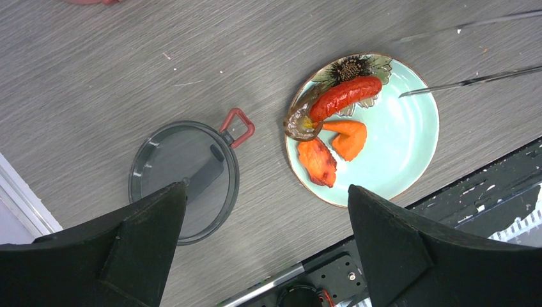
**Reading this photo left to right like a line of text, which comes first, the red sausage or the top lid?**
the top lid

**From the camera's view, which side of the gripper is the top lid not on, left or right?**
right

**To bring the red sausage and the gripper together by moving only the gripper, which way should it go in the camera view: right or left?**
right

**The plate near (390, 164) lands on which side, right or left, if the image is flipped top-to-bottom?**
right

